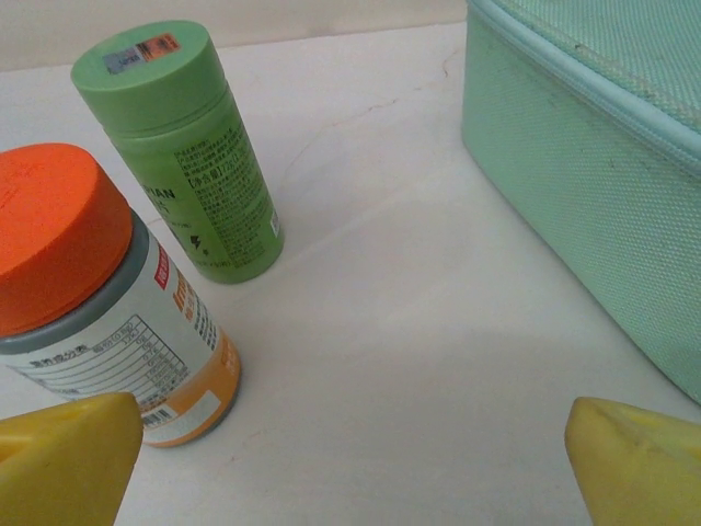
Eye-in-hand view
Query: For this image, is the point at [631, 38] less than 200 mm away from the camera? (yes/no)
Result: Yes
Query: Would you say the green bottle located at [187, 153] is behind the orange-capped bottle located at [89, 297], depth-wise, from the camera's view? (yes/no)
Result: Yes
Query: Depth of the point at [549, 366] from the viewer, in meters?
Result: I'd say 0.170 m.
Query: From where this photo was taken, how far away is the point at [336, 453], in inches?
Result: Looks like 6.3 in.
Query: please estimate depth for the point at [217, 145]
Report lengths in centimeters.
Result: About 16.2 cm from the camera.
